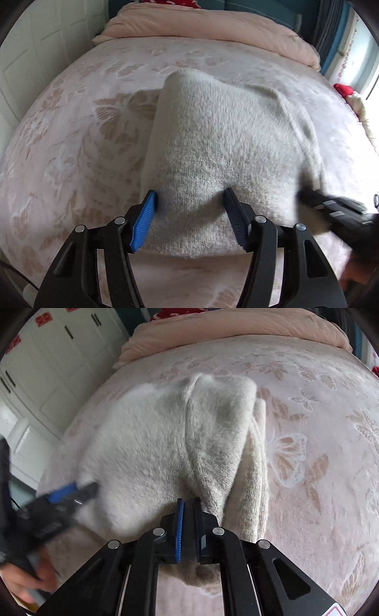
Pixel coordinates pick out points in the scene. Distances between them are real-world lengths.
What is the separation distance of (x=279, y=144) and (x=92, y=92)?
0.355m

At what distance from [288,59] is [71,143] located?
1.201 m

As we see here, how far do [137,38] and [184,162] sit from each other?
77.7 centimetres

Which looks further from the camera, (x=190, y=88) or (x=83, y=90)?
(x=83, y=90)

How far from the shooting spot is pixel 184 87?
0.158 metres

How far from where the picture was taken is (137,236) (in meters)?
0.065

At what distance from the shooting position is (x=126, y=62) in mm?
339

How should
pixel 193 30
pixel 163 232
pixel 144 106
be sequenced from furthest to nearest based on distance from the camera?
pixel 193 30
pixel 144 106
pixel 163 232

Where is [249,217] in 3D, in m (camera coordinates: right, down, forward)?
(0.035, 0.036, 0.073)

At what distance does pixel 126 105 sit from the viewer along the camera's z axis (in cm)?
23.1

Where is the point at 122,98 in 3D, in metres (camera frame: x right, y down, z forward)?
(-0.126, -0.107, 0.243)

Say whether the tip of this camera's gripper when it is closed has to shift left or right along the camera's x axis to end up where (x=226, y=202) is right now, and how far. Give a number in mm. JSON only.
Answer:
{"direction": "right", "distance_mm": 28}

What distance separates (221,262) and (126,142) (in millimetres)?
189

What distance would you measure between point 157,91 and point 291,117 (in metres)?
0.234

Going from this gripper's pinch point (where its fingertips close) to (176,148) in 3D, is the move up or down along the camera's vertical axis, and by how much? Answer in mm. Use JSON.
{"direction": "up", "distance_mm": 40}

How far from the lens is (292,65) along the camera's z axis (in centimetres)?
60.7

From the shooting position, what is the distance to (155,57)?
0.365 metres

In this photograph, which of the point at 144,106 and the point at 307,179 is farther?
the point at 144,106

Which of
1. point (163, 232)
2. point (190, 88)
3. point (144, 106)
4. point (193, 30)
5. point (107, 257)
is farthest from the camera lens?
point (193, 30)

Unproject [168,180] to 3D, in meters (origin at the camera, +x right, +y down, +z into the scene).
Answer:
(-0.015, 0.020, 0.111)

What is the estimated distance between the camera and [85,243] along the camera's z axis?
0.154 feet

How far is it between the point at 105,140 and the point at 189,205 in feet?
0.524

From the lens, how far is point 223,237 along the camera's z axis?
9.6 cm

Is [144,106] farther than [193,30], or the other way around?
[193,30]

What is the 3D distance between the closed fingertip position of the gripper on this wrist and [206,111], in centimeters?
8.1

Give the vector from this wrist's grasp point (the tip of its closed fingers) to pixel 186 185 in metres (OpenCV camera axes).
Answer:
(-0.002, -0.011, -0.023)

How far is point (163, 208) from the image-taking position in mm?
104
